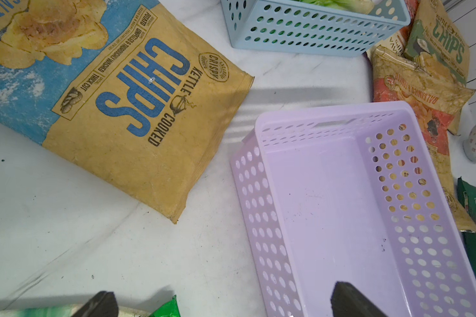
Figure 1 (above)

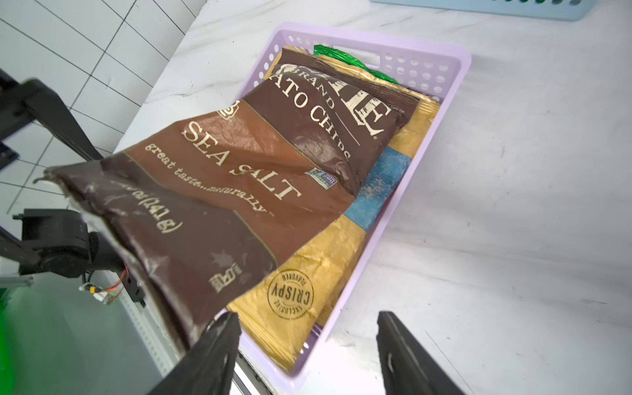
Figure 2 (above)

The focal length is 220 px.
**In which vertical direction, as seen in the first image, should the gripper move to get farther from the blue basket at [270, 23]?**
Down.

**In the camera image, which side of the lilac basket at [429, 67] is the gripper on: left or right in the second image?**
Left.

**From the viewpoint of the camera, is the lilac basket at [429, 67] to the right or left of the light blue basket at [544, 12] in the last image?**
Left.

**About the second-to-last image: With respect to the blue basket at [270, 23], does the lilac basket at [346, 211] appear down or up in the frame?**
Down.

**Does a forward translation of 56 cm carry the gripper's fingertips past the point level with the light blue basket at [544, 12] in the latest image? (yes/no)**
Yes.

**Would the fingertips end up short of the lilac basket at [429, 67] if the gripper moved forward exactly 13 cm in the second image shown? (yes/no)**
Yes.

